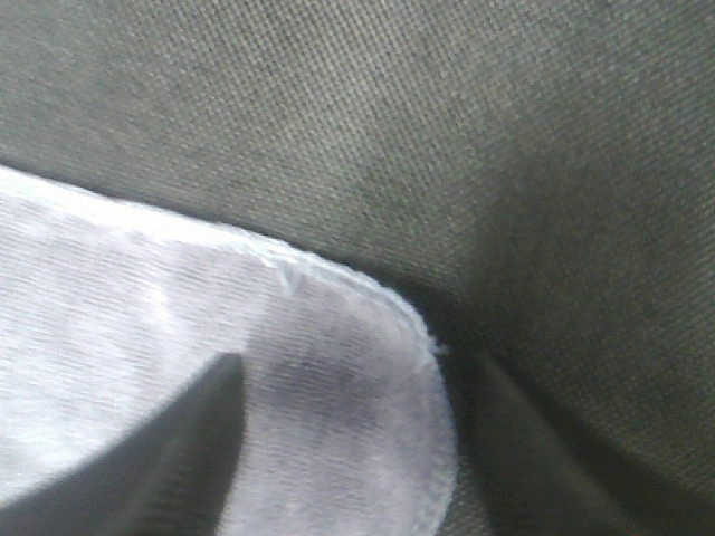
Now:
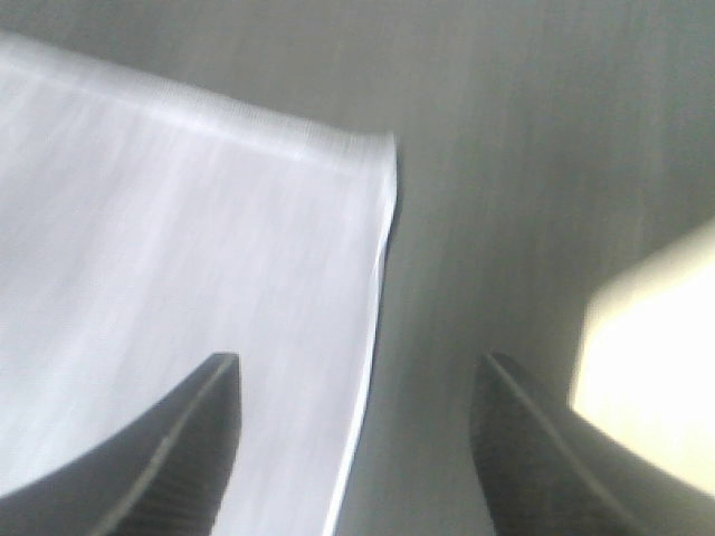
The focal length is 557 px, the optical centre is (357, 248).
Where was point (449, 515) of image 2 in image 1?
out of view
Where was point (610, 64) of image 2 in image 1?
out of view
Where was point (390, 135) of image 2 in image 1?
out of view
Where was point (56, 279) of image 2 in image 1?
out of view
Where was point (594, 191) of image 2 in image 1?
out of view
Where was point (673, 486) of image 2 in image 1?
on the gripper
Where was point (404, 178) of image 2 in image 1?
out of view
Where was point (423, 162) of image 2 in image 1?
out of view
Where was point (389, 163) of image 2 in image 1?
out of view
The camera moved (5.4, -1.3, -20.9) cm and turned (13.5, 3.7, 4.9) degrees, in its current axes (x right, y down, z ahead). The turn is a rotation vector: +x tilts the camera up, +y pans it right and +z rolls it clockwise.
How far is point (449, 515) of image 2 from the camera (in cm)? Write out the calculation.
Same point in image 1: out of view, so can't triangulate
Depth by eye ≈ 32.6 cm
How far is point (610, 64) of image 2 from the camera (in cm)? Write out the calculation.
Same point in image 1: out of view, so can't triangulate
Depth by eye ≈ 38.4 cm
